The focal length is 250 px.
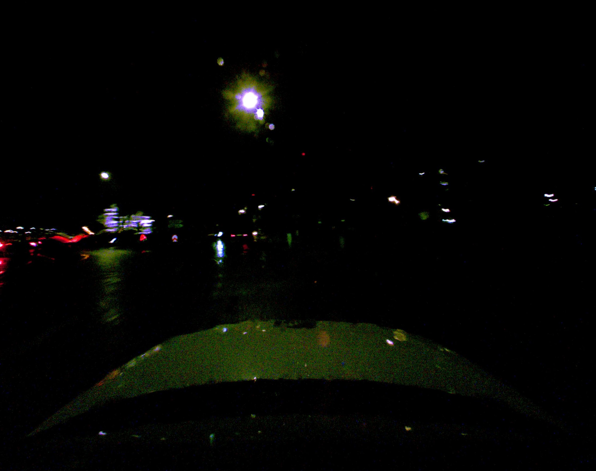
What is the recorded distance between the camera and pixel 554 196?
61.9 ft

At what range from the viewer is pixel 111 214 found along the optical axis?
1186 inches

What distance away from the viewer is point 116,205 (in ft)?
99.8

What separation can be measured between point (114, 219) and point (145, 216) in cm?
332

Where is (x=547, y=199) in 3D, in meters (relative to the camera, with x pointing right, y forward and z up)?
(18.07, 19.07, 2.66)

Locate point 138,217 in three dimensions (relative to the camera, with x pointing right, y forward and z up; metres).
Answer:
(-20.62, 31.78, 2.30)

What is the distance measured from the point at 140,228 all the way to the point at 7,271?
2214 centimetres

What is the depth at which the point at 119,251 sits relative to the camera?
35566 millimetres

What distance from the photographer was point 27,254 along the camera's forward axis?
71.9 feet

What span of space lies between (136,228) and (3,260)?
12206mm

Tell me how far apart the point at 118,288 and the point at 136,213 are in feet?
97.0

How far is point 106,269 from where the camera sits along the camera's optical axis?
36.5 feet

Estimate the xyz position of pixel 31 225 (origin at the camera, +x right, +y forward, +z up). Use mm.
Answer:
(-45607, 41654, 1675)

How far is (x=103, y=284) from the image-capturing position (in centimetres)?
775

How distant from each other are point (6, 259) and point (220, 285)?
26.4m

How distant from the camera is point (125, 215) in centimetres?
3095

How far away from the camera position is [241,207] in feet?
89.2
